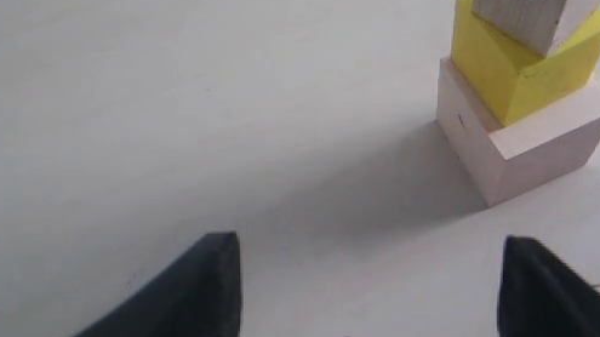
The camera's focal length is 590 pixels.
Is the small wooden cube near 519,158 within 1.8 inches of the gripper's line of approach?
No.

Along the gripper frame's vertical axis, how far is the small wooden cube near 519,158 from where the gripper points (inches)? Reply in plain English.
The gripper's vertical error to the small wooden cube near 519,158, expressed in its own frame, is 2.9 inches down.

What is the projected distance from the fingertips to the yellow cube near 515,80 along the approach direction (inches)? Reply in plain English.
Moving straight along its axis, the tool tip reaches the level of the yellow cube near 515,80 after 7.8 inches.

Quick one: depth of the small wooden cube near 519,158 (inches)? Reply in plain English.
The camera is separated from the small wooden cube near 519,158 by 13.9 inches.

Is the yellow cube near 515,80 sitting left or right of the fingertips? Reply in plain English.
Aligning the TCP with the yellow cube near 515,80 requires a shift to the right.

